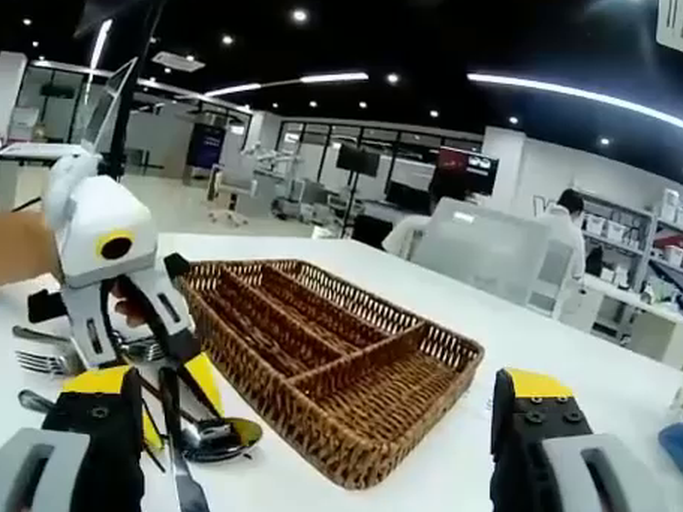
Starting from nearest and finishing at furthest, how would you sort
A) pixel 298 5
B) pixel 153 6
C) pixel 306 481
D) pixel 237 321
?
1. pixel 306 481
2. pixel 237 321
3. pixel 153 6
4. pixel 298 5

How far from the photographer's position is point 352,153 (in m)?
4.155

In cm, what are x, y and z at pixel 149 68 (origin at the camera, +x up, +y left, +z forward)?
(329.1, 335.1, 410.0)

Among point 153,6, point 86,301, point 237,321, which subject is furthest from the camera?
point 153,6

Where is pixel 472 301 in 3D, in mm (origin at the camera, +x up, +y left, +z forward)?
(-123, -344, 777)

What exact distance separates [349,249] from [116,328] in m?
0.789

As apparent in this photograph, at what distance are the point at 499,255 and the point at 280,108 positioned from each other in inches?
207.61

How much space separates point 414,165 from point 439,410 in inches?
210.92

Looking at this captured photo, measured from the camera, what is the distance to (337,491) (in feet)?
0.611

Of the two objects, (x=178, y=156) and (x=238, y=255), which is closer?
(x=238, y=255)

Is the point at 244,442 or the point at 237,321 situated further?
the point at 237,321

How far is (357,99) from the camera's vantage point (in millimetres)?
5089

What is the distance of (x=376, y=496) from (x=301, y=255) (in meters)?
0.647

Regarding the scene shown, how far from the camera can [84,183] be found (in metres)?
0.150

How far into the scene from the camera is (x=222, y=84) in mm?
4846

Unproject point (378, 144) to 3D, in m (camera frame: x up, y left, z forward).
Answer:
(1.975, -0.679, 5.391)

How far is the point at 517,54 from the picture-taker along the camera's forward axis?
2466 millimetres

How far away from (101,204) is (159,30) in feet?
16.725

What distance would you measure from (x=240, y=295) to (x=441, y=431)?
0.969ft

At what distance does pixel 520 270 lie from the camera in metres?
0.883

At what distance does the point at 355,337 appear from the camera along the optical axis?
1.272ft

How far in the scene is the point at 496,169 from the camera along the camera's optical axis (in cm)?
263.4

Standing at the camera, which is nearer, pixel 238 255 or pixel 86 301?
pixel 86 301
